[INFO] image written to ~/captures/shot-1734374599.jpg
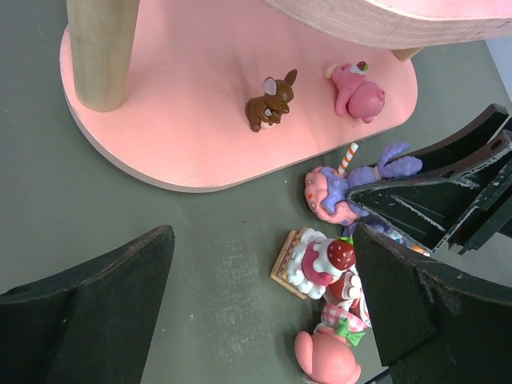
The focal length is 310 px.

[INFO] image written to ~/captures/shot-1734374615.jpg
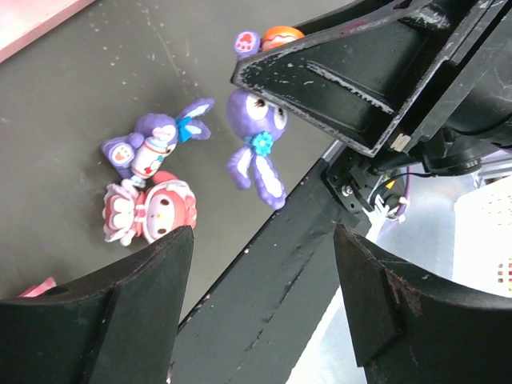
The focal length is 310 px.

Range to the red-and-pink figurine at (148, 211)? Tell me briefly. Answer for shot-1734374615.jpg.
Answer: Roughly 8.2 inches.
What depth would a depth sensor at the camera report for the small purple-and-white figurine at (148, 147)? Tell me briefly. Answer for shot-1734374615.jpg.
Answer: The small purple-and-white figurine at (148, 147) sits about 8.1 inches away.
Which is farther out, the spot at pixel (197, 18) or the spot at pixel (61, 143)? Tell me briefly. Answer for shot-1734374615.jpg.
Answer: The spot at pixel (197, 18), it's more distant.
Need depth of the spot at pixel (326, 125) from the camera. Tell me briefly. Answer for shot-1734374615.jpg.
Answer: That's 6.2 inches.
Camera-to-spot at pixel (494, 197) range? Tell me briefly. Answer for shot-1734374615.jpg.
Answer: The camera is 19.4 inches from the spot at pixel (494, 197).
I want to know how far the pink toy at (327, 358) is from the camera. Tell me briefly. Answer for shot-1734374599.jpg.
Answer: Depth: 8.9 inches.
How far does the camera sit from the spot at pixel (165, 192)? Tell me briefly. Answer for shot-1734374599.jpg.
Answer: Estimated at 9.4 inches.
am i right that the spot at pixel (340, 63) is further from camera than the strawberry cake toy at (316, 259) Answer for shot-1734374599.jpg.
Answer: Yep.
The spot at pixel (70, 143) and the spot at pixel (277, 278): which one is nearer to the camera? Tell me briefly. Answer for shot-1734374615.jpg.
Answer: The closer one is the spot at pixel (70, 143).
